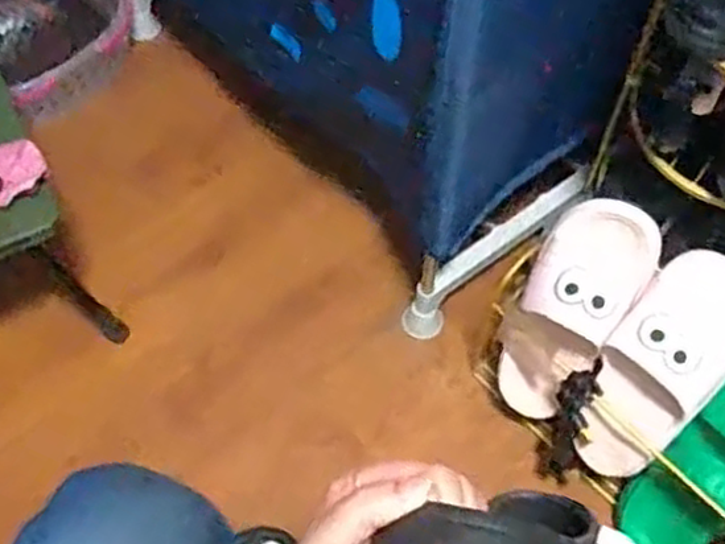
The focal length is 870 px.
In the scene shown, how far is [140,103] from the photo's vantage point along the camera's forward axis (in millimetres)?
1192

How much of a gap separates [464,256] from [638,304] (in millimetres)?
278

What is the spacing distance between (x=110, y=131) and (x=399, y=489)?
88.4 centimetres

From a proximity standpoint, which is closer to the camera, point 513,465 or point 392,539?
point 392,539

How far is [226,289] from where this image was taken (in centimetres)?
109.1

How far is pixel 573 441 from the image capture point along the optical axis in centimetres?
90.4

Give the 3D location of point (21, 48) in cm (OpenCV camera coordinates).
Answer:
(-44.0, -29.0, 114.1)

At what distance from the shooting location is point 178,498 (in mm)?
514

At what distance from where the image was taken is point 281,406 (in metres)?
1.019

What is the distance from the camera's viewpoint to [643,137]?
2.764 ft

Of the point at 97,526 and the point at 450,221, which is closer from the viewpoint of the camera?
the point at 97,526

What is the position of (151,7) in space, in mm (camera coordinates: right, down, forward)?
(-301, -378, 1243)

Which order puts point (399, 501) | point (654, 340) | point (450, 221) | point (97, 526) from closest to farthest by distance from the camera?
point (399, 501), point (97, 526), point (654, 340), point (450, 221)

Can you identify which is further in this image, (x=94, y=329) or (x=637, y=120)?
(x=94, y=329)

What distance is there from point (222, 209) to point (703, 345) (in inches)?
24.50

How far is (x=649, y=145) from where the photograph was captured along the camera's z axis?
829 millimetres

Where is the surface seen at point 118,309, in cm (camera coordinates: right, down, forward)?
(-29.3, 4.4, 106.9)

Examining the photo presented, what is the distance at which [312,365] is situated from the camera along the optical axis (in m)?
1.047

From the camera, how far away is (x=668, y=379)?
810mm

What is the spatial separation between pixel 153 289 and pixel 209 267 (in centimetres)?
7.1

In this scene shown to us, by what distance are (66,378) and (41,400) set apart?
0.035 meters

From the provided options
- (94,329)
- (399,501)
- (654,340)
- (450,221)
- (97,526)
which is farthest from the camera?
(94,329)

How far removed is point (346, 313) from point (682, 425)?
42.3 centimetres
